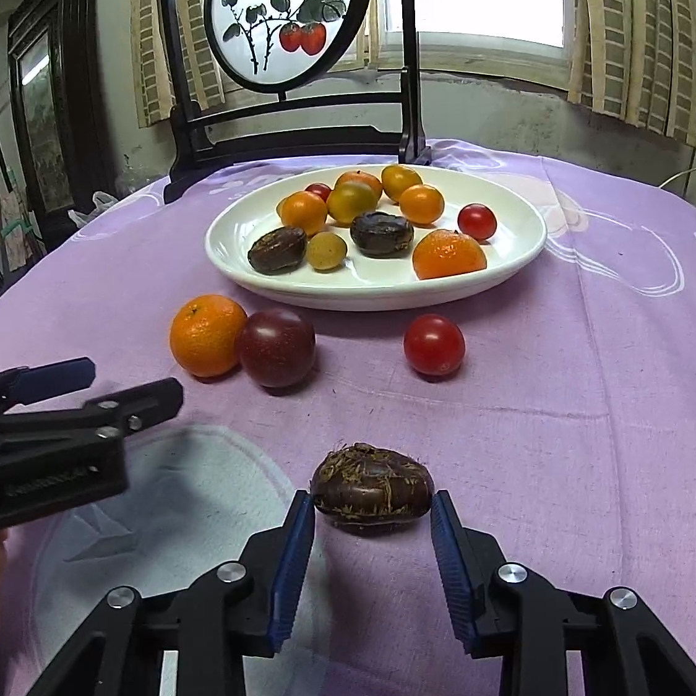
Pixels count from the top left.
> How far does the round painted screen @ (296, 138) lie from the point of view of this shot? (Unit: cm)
40.9 cm
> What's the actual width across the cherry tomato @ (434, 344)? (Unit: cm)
3.1 cm
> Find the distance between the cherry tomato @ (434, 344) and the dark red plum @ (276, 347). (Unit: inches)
2.8 in
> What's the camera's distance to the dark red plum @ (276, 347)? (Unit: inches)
6.6 in
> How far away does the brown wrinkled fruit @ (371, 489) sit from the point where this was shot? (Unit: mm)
119 mm
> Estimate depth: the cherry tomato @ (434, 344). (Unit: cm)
17.5 cm
